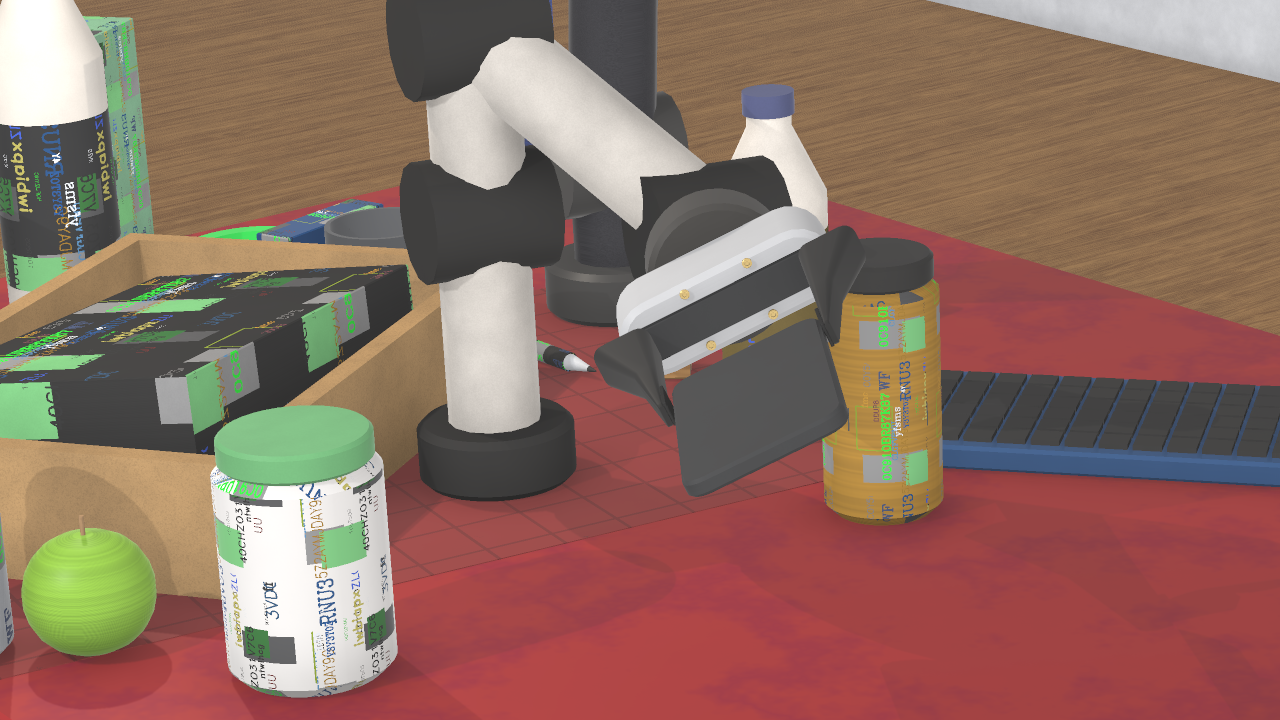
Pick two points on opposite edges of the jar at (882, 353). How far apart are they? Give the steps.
True size ≈ 15.3 cm
Opposite edges: (882, 238), (882, 524)
Apparent size = 524 - 238 = 286 px
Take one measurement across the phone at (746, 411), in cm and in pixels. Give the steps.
True size ≈ 7.6 cm
Opposite edges: (678, 445), (835, 368)
Apparent size = √((835 - 678)² + (445 - 368)²) = 175 px
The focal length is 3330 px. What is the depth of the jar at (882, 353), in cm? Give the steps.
Depth = focal length · true size / apparent size = 3330 · 15.3 / 286 = 178.1 cm
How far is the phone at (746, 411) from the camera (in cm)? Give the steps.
Depth = focal length · true size / apparent size = 3330 · 7.6 / 175 = 144.6 cm
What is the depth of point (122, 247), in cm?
209.9
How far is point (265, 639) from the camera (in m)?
1.599
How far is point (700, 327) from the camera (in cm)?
162.3
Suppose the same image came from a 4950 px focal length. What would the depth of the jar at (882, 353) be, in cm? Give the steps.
Depth = focal length · true size / apparent size = 4950 · 15.3 / 286 = 264.8 cm
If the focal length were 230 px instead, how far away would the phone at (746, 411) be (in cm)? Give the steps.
Depth = focal length · true size / apparent size = 230 · 7.6 / 175 = 10.0 cm
